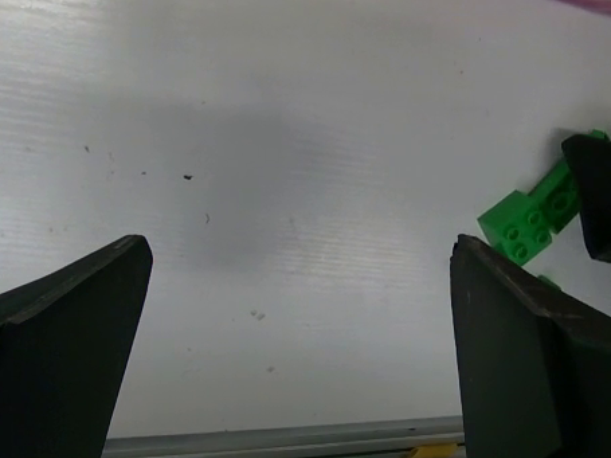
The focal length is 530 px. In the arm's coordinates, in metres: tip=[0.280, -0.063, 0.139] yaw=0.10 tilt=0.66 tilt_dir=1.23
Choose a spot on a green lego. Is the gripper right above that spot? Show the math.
Green lego: at (513, 224)
Spot straight below the gripper: (213, 154)
Gap right in the image ~ 0.177 m
Gap up in the image ~ -0.052 m
Image right, in the arm's axes = (cos(yaw), sin(yaw)) = (cos(0.10), sin(0.10)) = (0.995, 0.100)
Image up, in the arm's axes = (-sin(yaw), cos(yaw)) = (-0.100, 0.995)
Move = gap right * image right + gap up * image up = 0.177 * (0.995, 0.100) + (-0.052) * (-0.100, 0.995) = (0.181, -0.034) m
Target = tip + move = (0.280, -0.063) + (0.181, -0.034) = (0.461, -0.097) m
Length of the move = sqrt(0.181**2 + (-0.034)**2) = 0.184 m
Lined up (within 0.02 m)? 0.184 >= 0.02, so no
